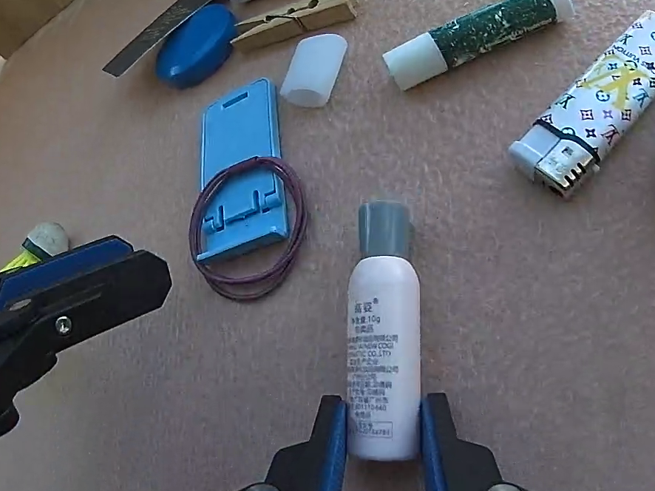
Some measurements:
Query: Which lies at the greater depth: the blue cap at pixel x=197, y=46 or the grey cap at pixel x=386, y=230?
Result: the blue cap
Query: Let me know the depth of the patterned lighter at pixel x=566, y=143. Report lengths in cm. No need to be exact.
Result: approx. 12 cm
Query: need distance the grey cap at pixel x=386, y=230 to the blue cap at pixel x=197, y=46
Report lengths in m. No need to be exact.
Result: approx. 0.15 m
